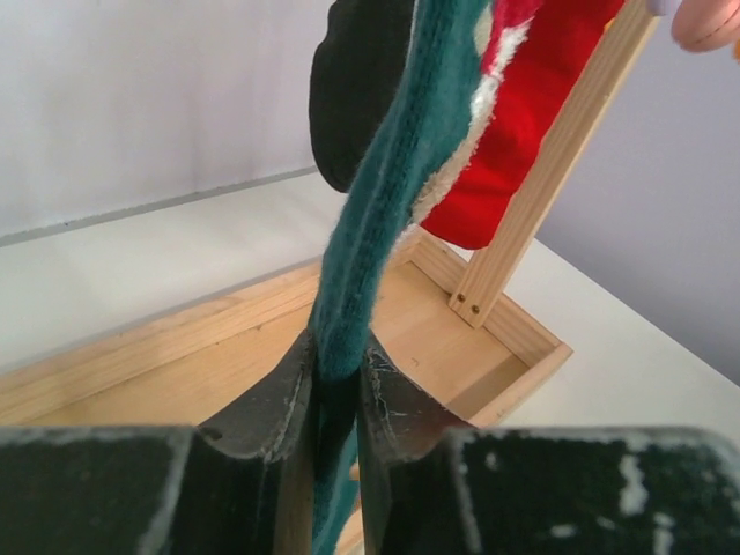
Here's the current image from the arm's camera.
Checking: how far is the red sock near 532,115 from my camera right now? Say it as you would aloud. thirty-five centimetres
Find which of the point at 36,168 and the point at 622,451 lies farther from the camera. the point at 36,168
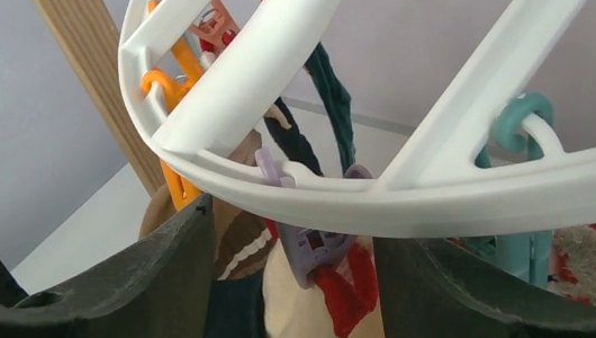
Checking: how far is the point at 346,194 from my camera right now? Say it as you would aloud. eleven centimetres
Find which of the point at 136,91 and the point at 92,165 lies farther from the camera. the point at 92,165
